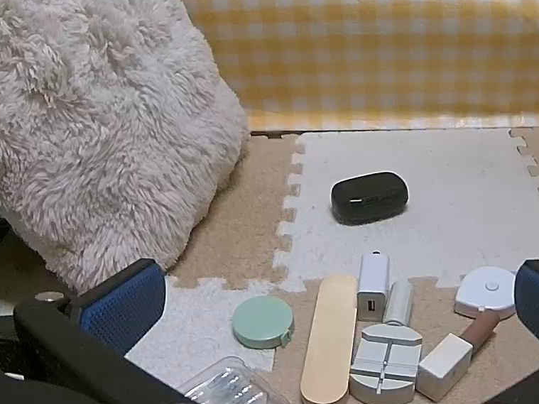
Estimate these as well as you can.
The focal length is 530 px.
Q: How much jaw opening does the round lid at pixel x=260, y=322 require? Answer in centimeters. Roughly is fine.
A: I'd say 5 centimeters.
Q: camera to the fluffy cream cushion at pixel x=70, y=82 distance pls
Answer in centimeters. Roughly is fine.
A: Somewhere near 39 centimeters.
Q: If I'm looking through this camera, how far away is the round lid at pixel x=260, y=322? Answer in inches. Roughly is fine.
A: 16 inches from the camera.
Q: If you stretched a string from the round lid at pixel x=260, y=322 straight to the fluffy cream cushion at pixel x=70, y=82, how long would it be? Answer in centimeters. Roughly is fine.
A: roughly 25 centimeters
